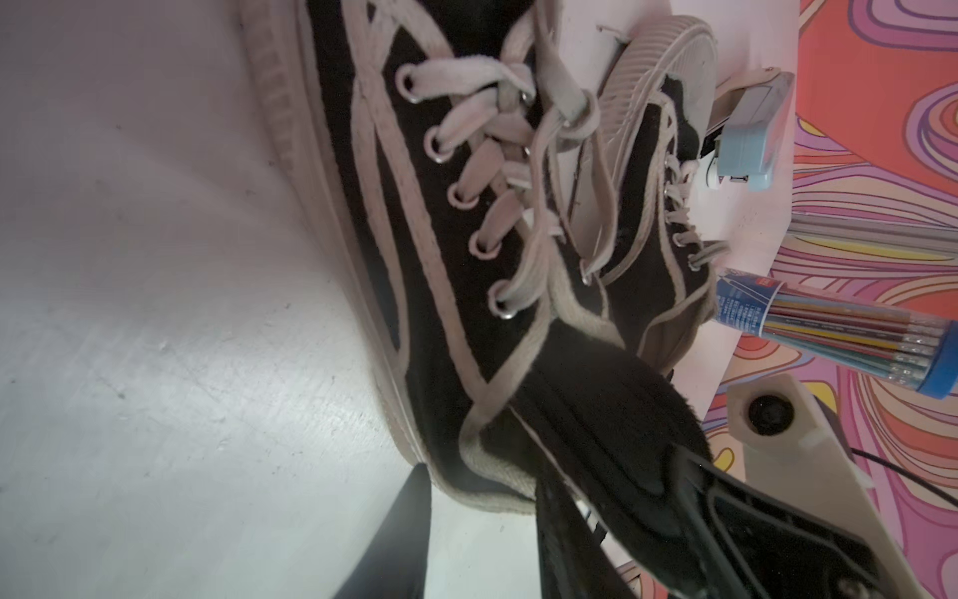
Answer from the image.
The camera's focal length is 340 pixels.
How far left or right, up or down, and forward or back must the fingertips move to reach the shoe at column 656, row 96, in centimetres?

9 cm right, 10 cm up and 14 cm forward

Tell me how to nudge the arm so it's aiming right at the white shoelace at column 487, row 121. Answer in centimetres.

0 cm right and 9 cm up

